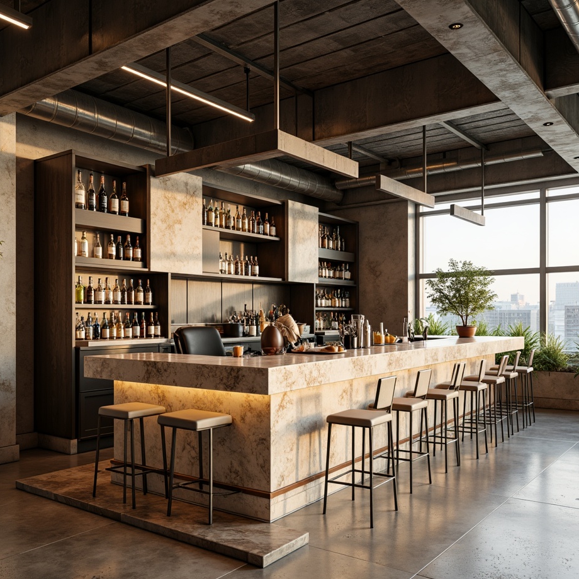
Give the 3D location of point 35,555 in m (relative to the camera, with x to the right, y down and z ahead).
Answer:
(-1.44, 1.51, 3.21)

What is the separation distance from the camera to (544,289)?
886 cm

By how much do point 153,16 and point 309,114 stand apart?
8.96 ft

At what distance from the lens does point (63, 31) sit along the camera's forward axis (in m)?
4.46

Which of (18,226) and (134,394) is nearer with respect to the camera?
(134,394)

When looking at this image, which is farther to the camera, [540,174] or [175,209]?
[540,174]

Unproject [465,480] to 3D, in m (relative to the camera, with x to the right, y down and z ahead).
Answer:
(1.45, 1.58, 4.62)

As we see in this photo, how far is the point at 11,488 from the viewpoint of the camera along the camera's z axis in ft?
14.9

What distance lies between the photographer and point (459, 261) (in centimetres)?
960

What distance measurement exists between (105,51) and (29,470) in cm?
360

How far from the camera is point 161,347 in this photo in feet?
21.0

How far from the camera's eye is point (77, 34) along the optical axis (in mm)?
4353

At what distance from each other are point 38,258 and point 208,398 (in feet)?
10.5

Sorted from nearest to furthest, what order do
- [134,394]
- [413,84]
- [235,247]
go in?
[134,394], [413,84], [235,247]

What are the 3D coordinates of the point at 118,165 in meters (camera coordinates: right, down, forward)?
(-1.86, -1.35, 6.23)

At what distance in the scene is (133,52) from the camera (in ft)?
13.8

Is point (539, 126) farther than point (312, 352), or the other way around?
point (539, 126)

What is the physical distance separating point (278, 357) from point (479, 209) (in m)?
6.53

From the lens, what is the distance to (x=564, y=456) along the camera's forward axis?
17.7 feet

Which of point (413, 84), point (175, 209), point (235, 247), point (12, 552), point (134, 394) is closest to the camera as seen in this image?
point (12, 552)

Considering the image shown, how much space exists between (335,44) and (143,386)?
3.47 m

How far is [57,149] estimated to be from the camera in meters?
6.34

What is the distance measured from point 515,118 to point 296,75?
3116 mm
